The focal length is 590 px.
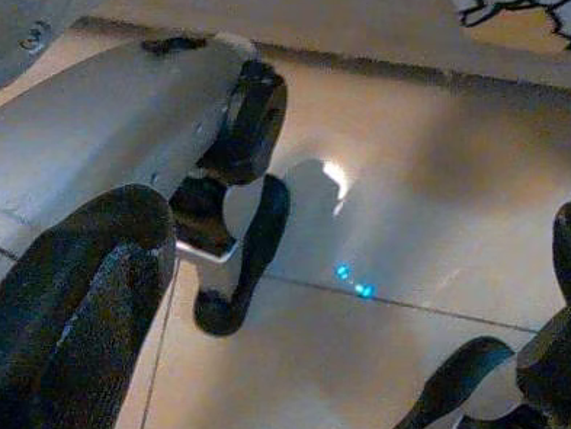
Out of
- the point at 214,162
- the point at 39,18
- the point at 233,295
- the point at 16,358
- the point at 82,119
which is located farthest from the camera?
the point at 233,295

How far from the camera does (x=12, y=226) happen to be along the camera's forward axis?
21.4 cm

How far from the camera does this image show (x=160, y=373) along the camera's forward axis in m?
0.680

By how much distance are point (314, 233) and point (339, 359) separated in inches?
5.54

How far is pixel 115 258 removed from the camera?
81 millimetres

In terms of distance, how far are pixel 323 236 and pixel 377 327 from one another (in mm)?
117

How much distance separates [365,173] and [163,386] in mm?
325

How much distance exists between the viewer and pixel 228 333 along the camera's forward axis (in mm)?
663

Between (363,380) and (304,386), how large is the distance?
0.065 meters

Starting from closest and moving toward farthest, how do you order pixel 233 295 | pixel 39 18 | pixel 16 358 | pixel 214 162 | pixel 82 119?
pixel 16 358, pixel 39 18, pixel 82 119, pixel 214 162, pixel 233 295

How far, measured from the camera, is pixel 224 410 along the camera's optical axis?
0.669m

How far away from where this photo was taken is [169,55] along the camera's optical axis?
0.332m

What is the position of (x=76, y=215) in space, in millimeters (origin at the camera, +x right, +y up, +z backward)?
(-30, 0, -88)

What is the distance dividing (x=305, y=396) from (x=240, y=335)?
0.317 feet

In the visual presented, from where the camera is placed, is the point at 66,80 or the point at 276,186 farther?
the point at 276,186

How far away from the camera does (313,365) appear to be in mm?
664

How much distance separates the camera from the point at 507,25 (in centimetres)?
39.8

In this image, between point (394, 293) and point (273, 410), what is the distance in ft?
0.599

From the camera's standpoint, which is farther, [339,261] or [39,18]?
[339,261]

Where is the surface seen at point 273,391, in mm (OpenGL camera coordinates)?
(-12, -192, -666)

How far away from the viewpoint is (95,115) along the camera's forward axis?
270 mm

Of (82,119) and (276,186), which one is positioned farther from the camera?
(276,186)

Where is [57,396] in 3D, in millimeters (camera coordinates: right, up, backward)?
(-25, -20, -68)
